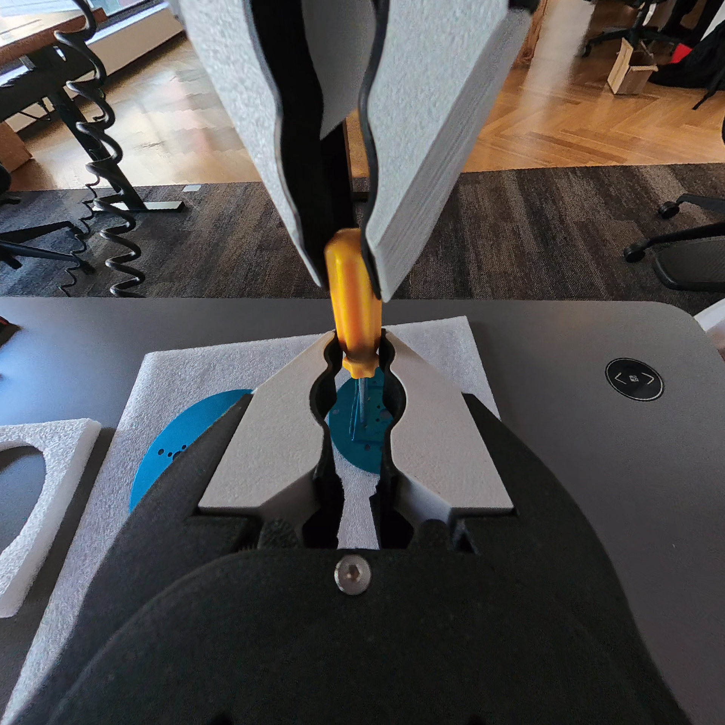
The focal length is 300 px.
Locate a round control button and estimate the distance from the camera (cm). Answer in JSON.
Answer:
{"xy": [633, 379], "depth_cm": 21.6}

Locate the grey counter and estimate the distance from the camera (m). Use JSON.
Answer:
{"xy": [568, 451], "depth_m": 0.193}

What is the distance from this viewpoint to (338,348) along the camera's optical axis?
130mm

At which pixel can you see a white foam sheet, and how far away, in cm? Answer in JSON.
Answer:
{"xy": [219, 376], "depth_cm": 24.8}

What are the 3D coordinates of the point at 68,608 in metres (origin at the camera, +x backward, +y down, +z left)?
(-0.170, 0.138, 0.165)

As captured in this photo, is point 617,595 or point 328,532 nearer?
point 617,595

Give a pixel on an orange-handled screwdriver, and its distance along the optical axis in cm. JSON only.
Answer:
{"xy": [355, 298], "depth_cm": 9.7}

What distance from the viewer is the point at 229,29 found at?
6.1cm

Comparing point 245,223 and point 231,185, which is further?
point 231,185

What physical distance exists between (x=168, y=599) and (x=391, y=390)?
7.4cm

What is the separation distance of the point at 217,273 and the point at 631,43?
3204 millimetres

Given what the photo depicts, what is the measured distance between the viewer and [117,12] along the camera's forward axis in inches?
143.35

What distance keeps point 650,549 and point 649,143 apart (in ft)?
8.38

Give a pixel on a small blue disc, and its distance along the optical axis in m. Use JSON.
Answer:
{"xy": [355, 438], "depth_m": 0.204}

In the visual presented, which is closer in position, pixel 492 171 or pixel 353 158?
pixel 492 171

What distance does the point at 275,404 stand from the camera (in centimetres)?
9.1

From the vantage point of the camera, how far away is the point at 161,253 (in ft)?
5.07

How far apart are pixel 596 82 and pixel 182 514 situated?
3541mm

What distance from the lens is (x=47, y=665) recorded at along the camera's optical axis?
15.8 cm

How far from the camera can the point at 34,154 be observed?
240.5 centimetres

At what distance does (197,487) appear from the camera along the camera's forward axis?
68 mm

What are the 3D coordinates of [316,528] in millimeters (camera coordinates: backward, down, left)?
(-179, 98, 27)
